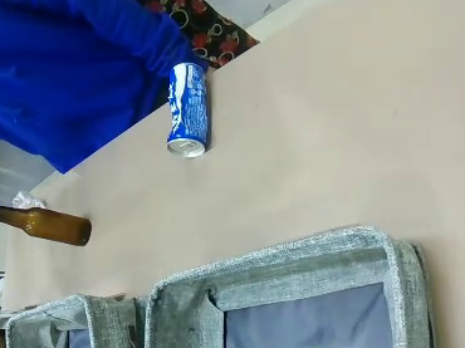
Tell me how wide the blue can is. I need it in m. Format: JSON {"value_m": 0.051}
